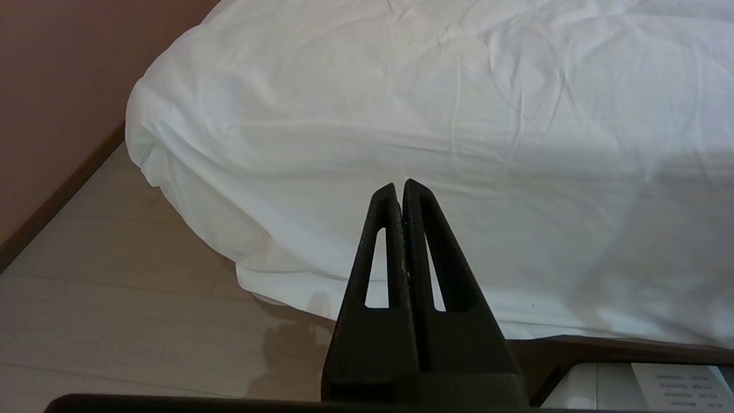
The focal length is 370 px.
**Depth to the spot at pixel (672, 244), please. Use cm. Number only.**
35.0

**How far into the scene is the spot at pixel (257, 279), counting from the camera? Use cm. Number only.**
48.6

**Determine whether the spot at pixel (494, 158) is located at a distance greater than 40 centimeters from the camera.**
No

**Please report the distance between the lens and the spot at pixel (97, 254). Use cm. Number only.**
97.1

